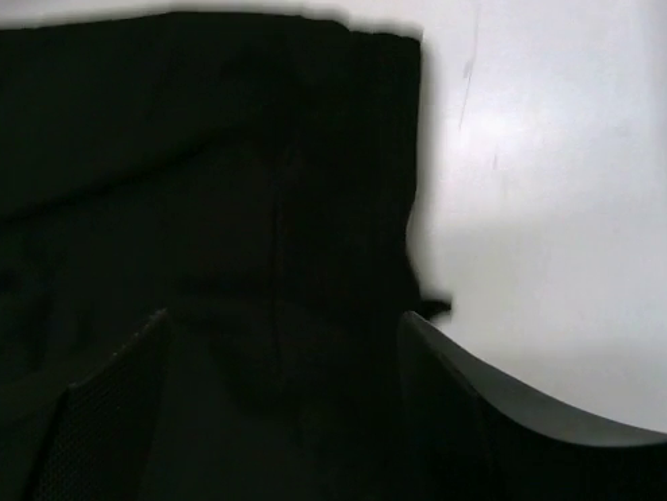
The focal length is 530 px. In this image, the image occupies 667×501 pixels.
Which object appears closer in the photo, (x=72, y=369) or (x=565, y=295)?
(x=72, y=369)

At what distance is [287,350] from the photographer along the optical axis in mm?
357

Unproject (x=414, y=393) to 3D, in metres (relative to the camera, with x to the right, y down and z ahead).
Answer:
(0.020, 0.035, 0.130)

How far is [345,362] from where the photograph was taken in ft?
1.132

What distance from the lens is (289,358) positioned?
1.172 feet

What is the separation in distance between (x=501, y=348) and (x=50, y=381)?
28.7 centimetres

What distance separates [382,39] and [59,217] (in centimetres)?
29.1

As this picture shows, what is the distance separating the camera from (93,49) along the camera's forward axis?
41.1 centimetres

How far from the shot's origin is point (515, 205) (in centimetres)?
32.6

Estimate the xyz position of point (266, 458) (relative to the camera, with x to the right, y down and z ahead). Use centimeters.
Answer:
(-4.7, 14.5, 36.1)

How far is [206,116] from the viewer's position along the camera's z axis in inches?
14.81

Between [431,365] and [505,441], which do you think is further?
[431,365]

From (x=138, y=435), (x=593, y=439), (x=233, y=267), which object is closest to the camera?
(x=593, y=439)

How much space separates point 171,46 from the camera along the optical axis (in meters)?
0.385

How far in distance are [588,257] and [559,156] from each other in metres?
0.061

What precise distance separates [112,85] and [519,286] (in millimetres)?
333

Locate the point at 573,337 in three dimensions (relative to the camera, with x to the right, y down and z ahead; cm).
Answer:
(14.2, 5.2, 31.7)

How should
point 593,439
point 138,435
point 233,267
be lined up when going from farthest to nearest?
1. point 233,267
2. point 138,435
3. point 593,439

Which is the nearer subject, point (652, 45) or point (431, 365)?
point (431, 365)

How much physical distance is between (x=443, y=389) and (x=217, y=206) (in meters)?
0.299

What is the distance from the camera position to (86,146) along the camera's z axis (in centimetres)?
41.4

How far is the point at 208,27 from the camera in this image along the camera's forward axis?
37.6 centimetres

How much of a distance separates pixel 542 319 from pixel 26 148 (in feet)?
1.387
